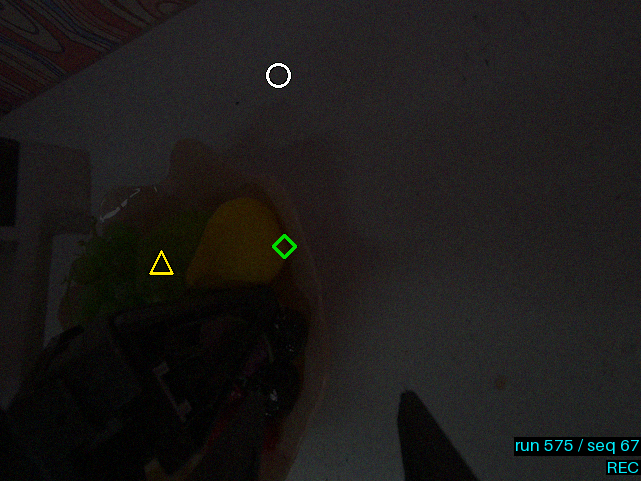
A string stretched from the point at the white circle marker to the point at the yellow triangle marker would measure 19 cm.
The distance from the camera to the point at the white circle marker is 28 cm.
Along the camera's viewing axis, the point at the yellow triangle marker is 20 cm out.
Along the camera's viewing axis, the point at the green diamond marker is 18 cm out.
